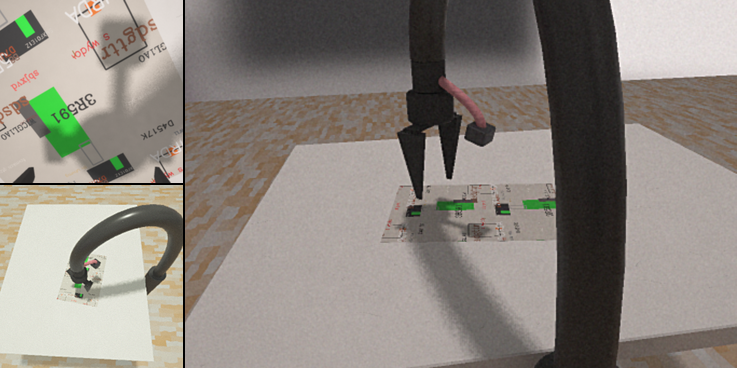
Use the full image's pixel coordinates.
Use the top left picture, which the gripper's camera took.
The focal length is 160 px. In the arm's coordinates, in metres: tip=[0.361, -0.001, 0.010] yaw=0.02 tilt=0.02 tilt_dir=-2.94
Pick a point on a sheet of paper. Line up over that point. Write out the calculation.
Sheet of paper: at (87, 95)
Going straight down, the gripper lands at: (99, 137)
Error right in the picture ≈ -0.010 m
Error up in the picture ≈ 0.043 m
Picture right, in the arm's axes = (cos(yaw), sin(yaw)) = (cos(0.02), sin(0.02)) = (1.000, 0.020)
Picture up, in the arm's axes = (-sin(yaw), cos(yaw)) = (-0.020, 1.000)
Move = error right × picture right + error up × picture up = -0.010 × (1.000, 0.020) + 0.043 × (-0.020, 1.000) = (-0.011, 0.043) m
Target = tip + move = (0.361, -0.001) + (-0.011, 0.043) = (0.350, 0.042) m
Distance to move = √((-0.011)² + 0.043²) = 0.044 m
Lined up before moving (within 0.02 m)? 0.044 ≥ 0.02, so no
